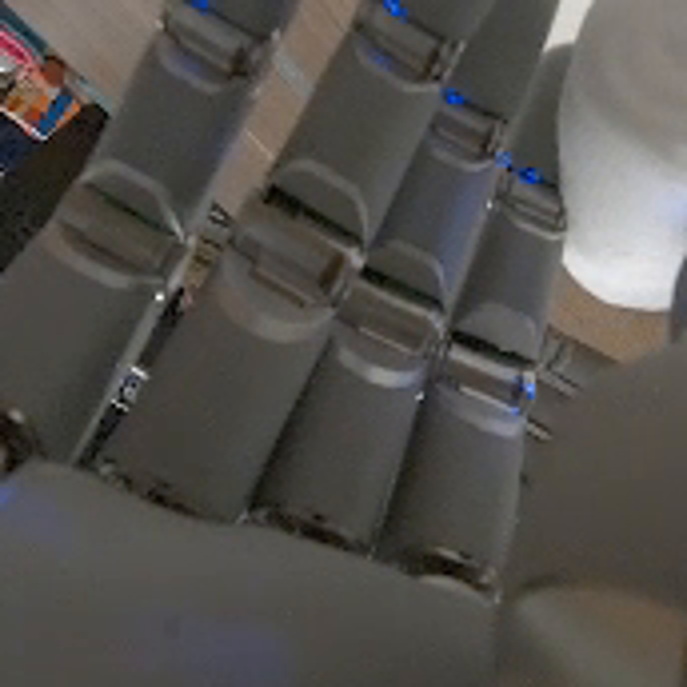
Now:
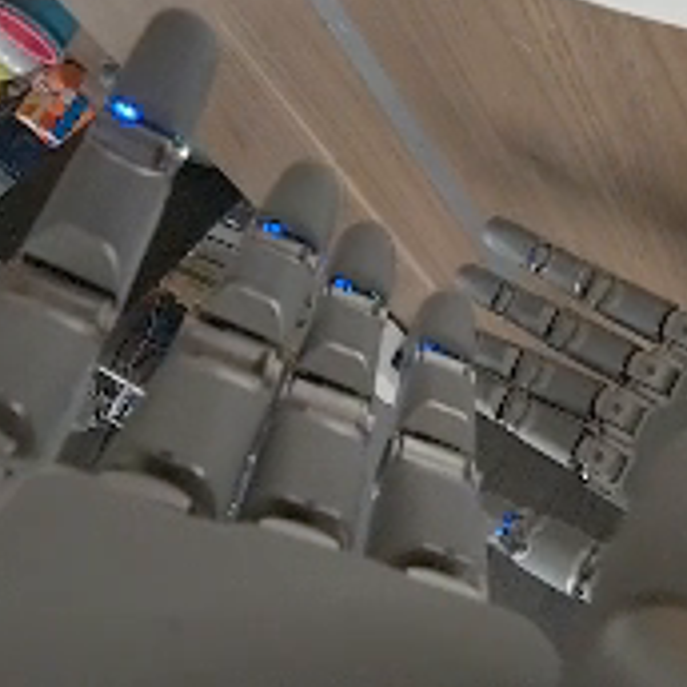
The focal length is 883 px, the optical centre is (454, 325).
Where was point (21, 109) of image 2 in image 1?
[7, 103]
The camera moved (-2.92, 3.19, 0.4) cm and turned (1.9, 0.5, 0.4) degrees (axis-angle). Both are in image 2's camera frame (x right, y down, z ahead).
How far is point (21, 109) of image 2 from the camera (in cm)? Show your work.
Match in image 1: (7, 103)
Lens distortion: small, but non-square pixels can throw off triangulation
Depth by eye ≈ 102.5 cm
